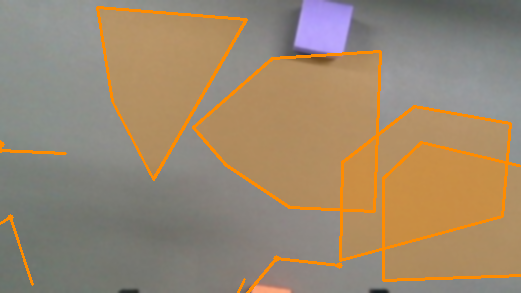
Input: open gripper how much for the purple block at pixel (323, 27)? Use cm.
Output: Something like 6 cm.
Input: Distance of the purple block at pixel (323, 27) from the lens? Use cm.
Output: Somewhere near 48 cm.
